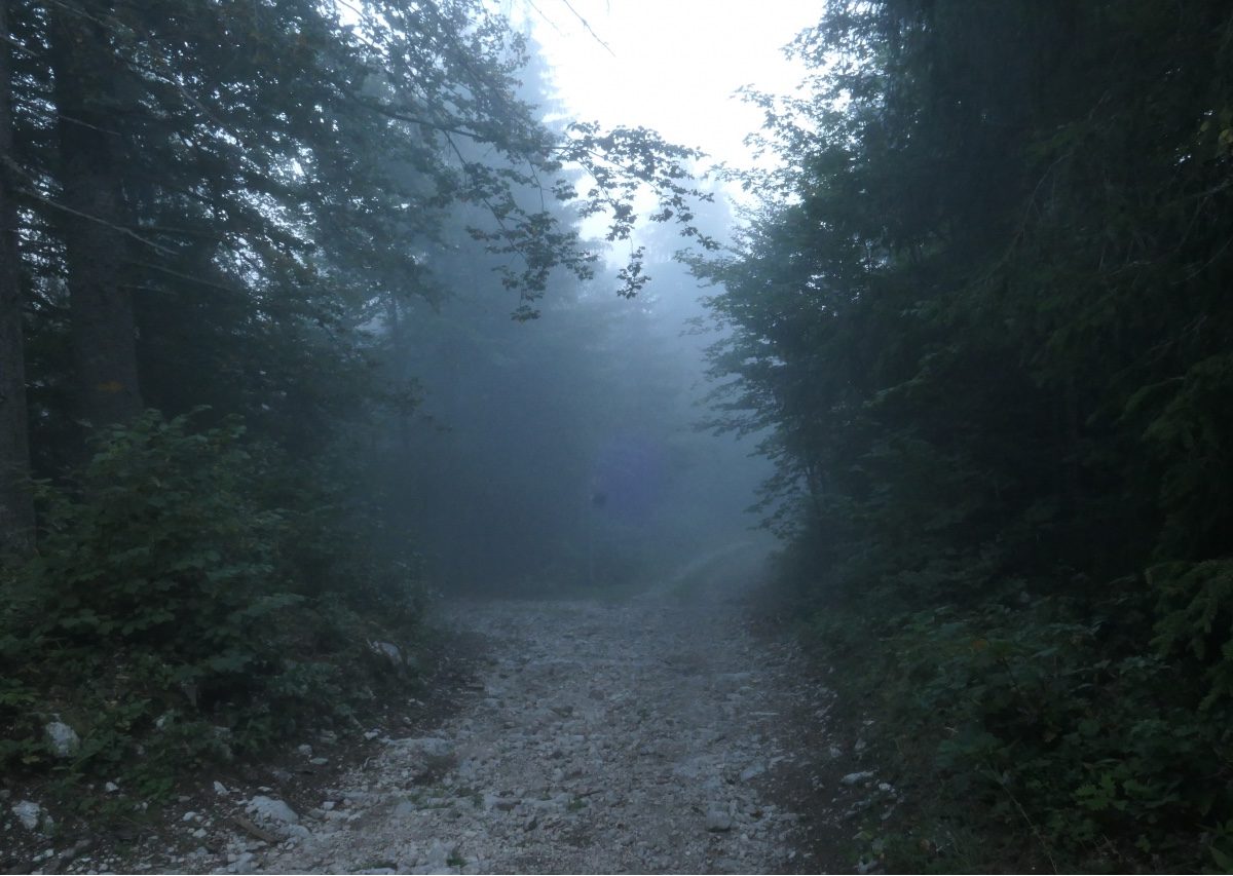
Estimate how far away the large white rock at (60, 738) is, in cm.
588.7
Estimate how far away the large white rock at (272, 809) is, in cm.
616.8
